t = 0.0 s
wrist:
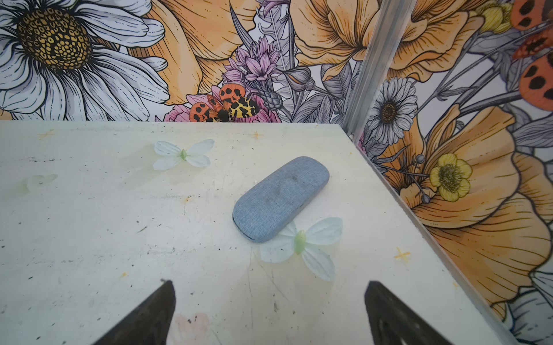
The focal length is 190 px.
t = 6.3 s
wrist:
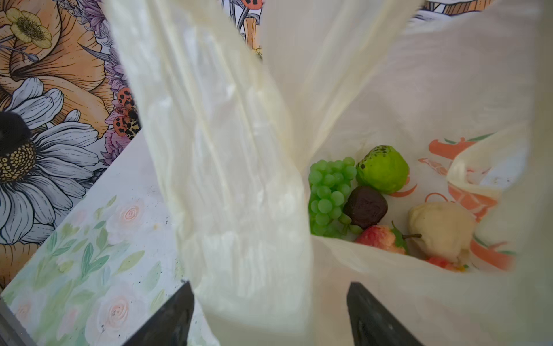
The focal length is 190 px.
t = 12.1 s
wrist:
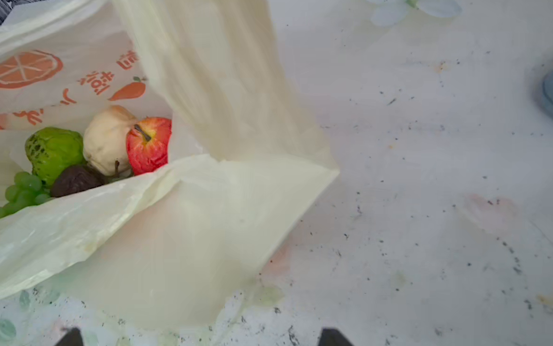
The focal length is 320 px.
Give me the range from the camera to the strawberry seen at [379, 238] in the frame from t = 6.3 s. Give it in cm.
25 centimetres
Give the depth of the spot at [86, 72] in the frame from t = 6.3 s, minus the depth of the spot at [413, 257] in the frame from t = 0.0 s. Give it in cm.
26 centimetres
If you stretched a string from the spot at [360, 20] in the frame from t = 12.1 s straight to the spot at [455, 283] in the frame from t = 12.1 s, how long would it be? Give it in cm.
29 centimetres
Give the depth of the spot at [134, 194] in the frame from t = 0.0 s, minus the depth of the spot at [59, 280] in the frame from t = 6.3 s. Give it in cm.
-12 centimetres
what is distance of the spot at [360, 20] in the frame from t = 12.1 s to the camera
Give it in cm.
42 centimetres
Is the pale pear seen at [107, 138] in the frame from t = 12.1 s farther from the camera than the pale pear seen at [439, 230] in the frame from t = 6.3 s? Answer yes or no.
Yes
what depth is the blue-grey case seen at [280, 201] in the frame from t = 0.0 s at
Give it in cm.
23 centimetres
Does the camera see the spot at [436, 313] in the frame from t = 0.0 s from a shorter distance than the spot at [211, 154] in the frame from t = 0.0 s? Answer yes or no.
Yes
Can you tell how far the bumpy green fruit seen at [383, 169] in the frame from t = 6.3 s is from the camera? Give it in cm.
29 centimetres
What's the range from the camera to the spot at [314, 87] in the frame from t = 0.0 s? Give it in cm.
43 centimetres
